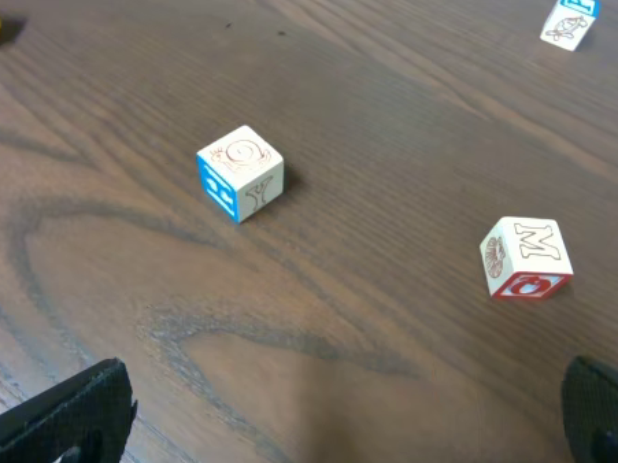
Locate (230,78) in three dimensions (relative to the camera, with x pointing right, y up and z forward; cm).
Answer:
(-4.9, 9.8, 28.8)

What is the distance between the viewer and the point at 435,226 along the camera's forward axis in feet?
0.78

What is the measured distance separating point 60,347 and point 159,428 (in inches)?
2.17

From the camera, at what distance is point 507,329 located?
0.685 feet

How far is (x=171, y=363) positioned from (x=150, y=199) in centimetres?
8.7

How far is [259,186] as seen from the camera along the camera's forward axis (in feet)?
0.72

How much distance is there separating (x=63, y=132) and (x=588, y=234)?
0.30 meters

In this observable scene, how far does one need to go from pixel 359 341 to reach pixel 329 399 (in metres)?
0.03

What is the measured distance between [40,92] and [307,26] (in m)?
0.18

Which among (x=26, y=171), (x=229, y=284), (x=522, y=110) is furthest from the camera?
(x=522, y=110)

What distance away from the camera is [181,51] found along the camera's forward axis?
0.30 m

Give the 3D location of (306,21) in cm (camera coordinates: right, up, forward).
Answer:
(-0.1, 15.6, 33.0)

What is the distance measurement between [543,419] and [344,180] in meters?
0.15

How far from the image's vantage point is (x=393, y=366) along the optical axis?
0.20 m

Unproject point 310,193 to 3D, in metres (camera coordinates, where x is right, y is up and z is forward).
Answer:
(0.001, 0.021, 0.244)

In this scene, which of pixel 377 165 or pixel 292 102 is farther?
pixel 292 102

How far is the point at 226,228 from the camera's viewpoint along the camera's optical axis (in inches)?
8.96

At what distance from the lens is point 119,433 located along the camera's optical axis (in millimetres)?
98

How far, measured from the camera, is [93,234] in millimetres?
221

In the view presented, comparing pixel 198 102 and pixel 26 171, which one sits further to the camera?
pixel 198 102

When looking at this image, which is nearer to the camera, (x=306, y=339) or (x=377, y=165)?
(x=306, y=339)

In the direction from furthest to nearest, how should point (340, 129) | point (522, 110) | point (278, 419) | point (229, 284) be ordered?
point (522, 110) → point (340, 129) → point (229, 284) → point (278, 419)

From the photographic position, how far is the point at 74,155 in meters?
0.24
